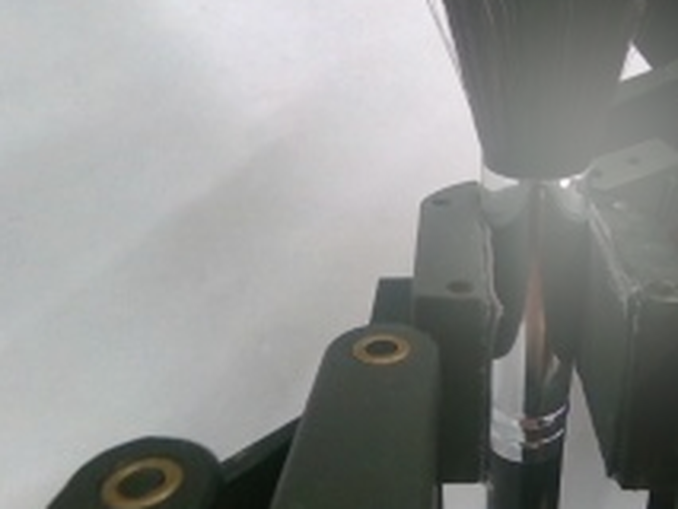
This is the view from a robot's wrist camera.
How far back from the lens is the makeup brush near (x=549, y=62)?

Its depth is about 8.0 centimeters.

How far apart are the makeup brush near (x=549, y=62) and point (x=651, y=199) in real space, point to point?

Roughly 8.7 centimeters in a straight line.

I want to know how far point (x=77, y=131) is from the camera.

The depth is 18.1 centimeters.

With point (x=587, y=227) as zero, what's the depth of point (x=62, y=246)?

That's about 7.7 centimeters.

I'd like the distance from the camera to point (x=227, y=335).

Somewhere near 18.1 centimeters.

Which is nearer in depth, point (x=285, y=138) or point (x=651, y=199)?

Closer: point (x=651, y=199)

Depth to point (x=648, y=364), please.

Point (x=648, y=364) sits about 7.4 centimeters away.

